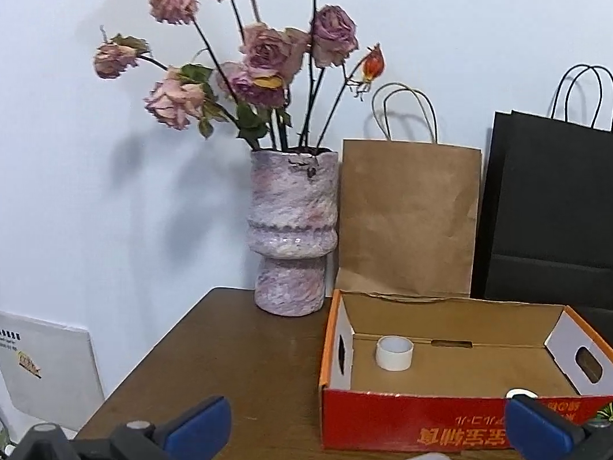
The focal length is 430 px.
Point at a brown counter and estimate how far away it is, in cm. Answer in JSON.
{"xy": [233, 363], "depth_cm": 50.0}
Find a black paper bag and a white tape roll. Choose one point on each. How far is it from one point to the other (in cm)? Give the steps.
Black paper bag: pixel (568, 213), depth ≈ 55.0 cm
White tape roll: pixel (395, 353), depth ≈ 50.6 cm
Difference in the image plane ≈ 30.7 cm
Depth difference = 55.0 − 50.6 = 4.4 cm
Straight-line distance = √(difference in the image plane² + depth difference²) = √(30.7² + 4.4²) = 31.0 cm
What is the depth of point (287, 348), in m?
0.549
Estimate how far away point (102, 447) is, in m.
0.082
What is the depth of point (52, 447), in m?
0.071
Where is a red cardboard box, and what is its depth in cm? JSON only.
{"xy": [372, 421], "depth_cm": 36.3}
